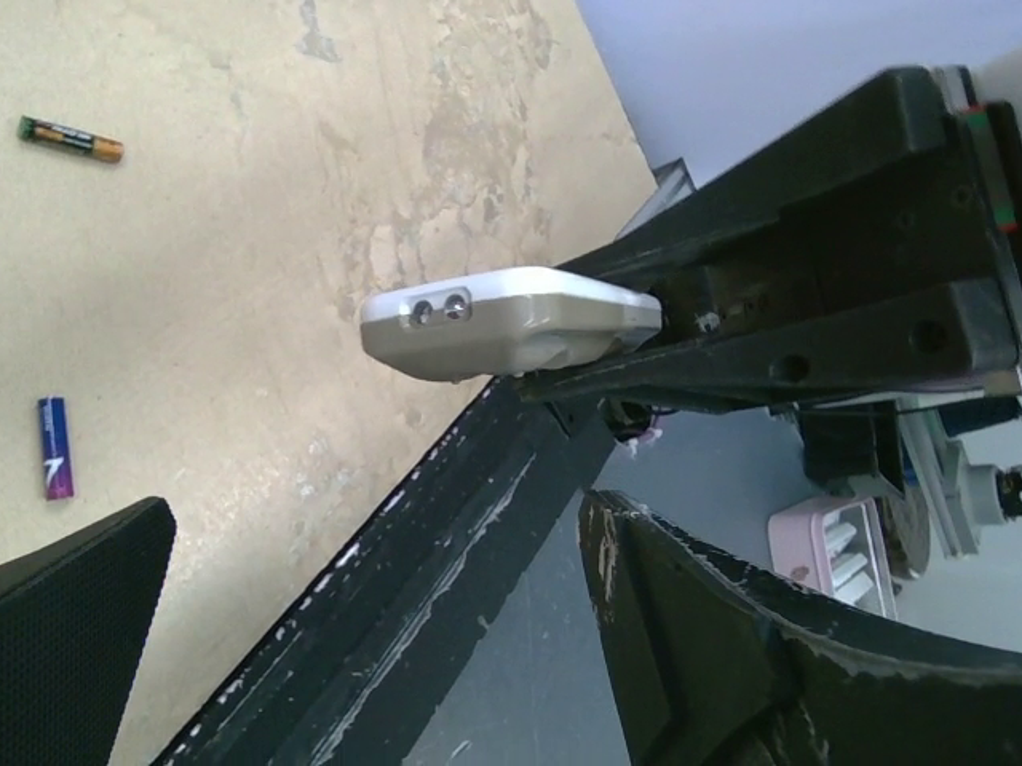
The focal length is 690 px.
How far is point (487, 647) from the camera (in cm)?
43.9
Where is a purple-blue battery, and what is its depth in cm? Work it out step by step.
Pixel: (50, 406)
Edge pixels: (51, 397), (60, 497)
Apparent span = √((60 - 51)² + (497 - 397)²) = 100 px
True span ≈ 4.2 cm
Depth = focal length × true span / apparent span = 690 × 4.2 / 100 = 29.0 cm
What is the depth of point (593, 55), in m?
0.67
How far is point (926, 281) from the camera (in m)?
0.17
